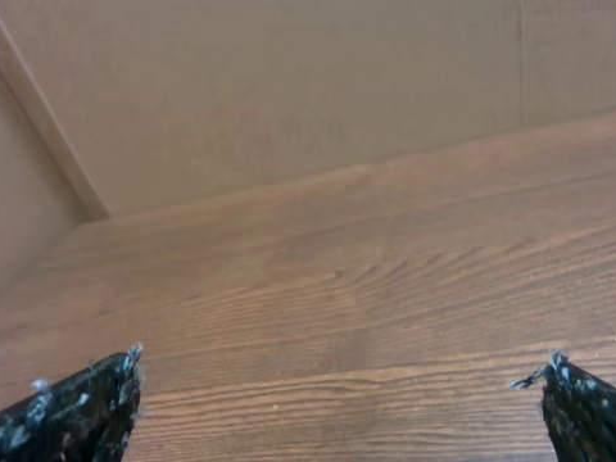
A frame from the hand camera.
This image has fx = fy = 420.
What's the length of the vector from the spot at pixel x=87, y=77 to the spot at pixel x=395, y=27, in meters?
~0.437 m

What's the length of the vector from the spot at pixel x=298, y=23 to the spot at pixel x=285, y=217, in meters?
~0.249 m

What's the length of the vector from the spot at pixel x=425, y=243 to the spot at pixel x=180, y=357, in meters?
~0.249 m

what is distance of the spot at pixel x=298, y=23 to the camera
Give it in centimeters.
The camera is 53.7 cm from the spot at pixel x=298, y=23.

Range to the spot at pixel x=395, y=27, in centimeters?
Roughly 51.9 cm.

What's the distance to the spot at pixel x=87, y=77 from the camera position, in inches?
I'd estimate 24.4 in.

